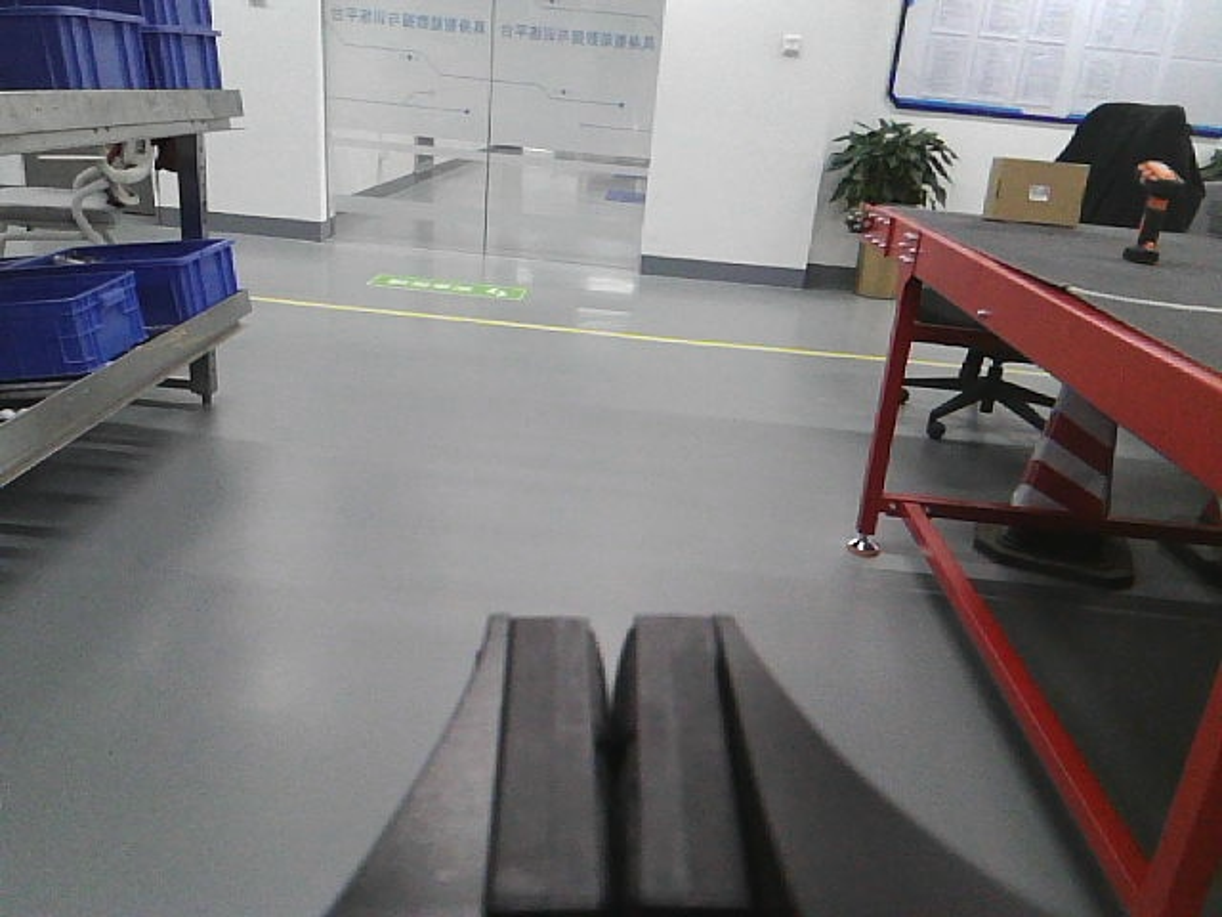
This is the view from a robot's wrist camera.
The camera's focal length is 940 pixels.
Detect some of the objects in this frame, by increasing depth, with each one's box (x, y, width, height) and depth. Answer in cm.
blue plastic crate: [0, 6, 149, 84], 173.6 cm
blue plastic crate: [0, 271, 147, 109], 192.7 cm
blue plastic crate: [141, 27, 80, 63], 224.4 cm
traffic cone: [974, 386, 160, 202], 225.8 cm
blue plastic crate: [13, 239, 226, 93], 233.2 cm
cardboard box: [983, 159, 105, 66], 236.4 cm
black office chair: [905, 103, 300, 336], 308.6 cm

